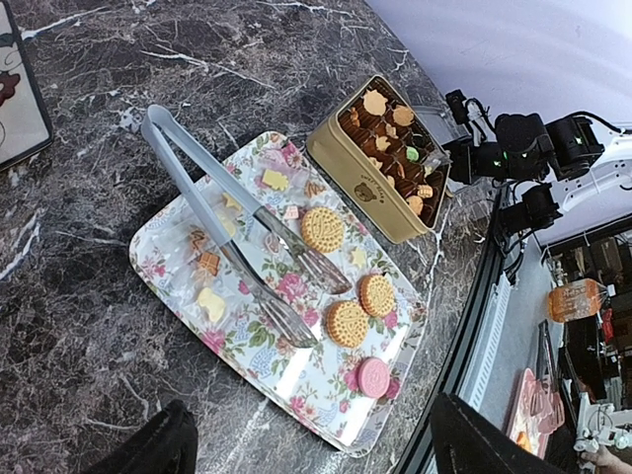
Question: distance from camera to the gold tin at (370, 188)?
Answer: 384 millimetres

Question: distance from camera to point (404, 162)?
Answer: 436 millimetres

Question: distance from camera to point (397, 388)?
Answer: 335 millimetres

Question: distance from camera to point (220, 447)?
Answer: 229 millimetres

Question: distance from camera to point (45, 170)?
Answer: 212 millimetres

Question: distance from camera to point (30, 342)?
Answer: 174 millimetres

